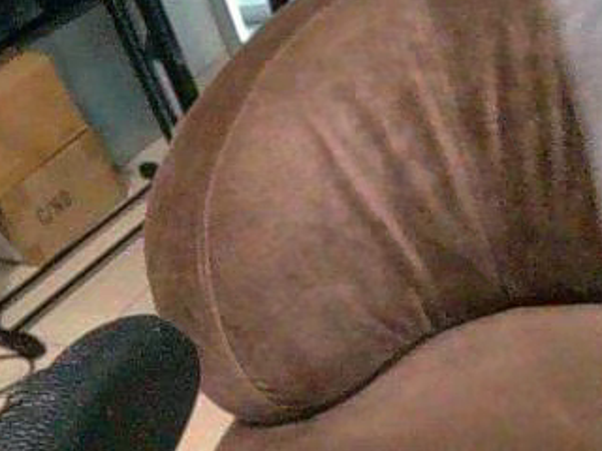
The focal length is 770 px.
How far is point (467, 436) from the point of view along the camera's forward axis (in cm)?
61.5

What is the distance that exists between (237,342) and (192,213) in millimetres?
119

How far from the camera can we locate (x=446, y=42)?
69.9cm

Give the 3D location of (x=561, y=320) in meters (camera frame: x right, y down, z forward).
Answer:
(0.252, 0.092, 0.720)

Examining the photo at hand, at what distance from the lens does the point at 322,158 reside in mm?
688

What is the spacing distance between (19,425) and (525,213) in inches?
26.76

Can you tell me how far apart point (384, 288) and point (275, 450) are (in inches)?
7.17

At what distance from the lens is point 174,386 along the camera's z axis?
93 mm

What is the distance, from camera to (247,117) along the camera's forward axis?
27.00 inches

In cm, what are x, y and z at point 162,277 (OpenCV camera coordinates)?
(-12.0, 4.6, 68.2)

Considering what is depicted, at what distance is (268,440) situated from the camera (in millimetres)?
712

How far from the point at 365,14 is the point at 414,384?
34.4 cm

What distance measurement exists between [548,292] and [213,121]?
1.183 feet

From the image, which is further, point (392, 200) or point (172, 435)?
point (392, 200)

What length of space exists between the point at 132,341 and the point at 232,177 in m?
0.59

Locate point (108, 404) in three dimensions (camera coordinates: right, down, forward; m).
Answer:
(-0.019, 0.018, 0.075)

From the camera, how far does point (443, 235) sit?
2.376 feet

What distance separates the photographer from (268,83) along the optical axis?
698 millimetres

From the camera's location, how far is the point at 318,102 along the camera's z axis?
692 millimetres
